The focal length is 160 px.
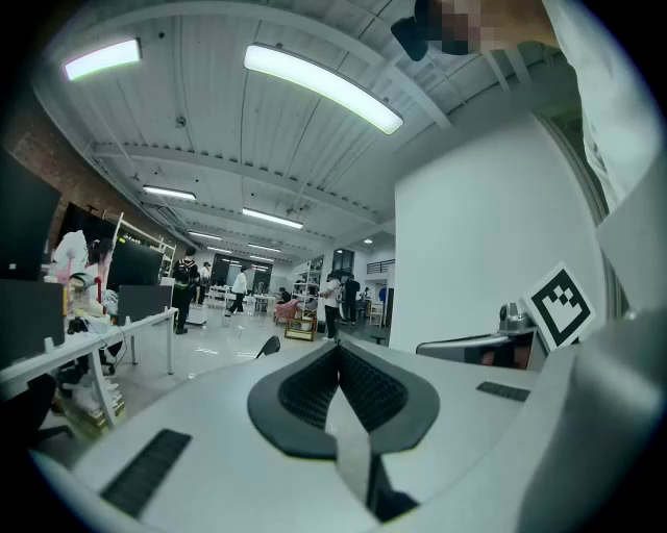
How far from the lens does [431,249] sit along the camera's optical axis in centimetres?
109.5

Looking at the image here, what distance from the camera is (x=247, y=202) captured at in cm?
311.4

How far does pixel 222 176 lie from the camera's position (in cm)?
223.7

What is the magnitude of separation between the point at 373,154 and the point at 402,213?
3.161 feet

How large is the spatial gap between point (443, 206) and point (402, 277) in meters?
0.669

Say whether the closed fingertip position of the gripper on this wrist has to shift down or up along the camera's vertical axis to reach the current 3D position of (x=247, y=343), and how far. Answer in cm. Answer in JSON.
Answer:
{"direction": "down", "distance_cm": 150.5}

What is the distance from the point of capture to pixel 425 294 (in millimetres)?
1073

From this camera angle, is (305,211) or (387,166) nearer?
(387,166)

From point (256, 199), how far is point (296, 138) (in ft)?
5.989

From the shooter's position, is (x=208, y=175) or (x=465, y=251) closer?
(x=465, y=251)

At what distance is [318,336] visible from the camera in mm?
3961

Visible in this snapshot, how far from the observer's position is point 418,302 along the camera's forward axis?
1111 mm

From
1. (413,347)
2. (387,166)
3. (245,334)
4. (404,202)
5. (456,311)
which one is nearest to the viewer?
(456,311)

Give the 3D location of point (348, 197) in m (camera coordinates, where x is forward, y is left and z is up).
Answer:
(2.690, -0.251, 1.189)

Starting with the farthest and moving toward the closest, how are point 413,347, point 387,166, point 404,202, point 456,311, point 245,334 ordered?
point 245,334 > point 387,166 > point 404,202 > point 413,347 > point 456,311

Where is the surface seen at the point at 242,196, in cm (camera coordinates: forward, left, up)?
(286.2, 192.2, 140.4)

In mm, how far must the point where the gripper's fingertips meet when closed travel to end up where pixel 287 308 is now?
5046

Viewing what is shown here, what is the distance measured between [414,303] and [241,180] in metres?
3.161

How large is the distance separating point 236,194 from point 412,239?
10.988 ft

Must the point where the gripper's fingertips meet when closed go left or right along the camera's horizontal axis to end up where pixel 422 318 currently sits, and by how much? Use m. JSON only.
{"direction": "right", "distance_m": 0.647}

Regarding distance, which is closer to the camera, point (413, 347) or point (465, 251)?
point (465, 251)

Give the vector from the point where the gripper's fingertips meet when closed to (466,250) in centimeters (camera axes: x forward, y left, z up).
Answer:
(75.0, -86.2, 13.9)

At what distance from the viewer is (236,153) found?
1.759m

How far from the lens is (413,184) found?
1339 millimetres

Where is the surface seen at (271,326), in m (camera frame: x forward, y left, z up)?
(4.258, 1.851, -1.857)

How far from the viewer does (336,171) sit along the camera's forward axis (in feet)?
6.882

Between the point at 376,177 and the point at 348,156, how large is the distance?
54.7 centimetres
